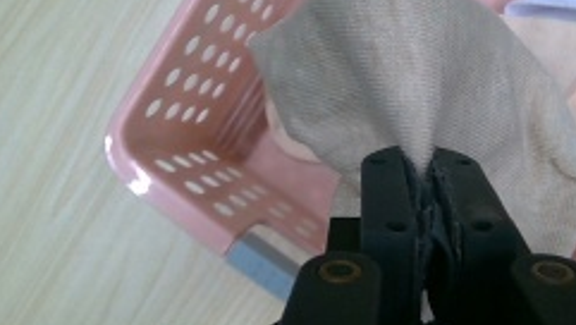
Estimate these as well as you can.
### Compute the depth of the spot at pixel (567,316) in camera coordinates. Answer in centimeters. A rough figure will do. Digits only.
6

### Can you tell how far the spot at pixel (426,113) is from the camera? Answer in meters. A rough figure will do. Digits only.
0.11

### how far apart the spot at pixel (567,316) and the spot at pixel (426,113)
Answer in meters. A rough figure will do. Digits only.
0.06

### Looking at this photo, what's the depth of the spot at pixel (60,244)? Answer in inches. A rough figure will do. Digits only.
12

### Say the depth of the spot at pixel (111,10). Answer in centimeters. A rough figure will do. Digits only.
30

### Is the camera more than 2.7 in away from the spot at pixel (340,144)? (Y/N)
Y

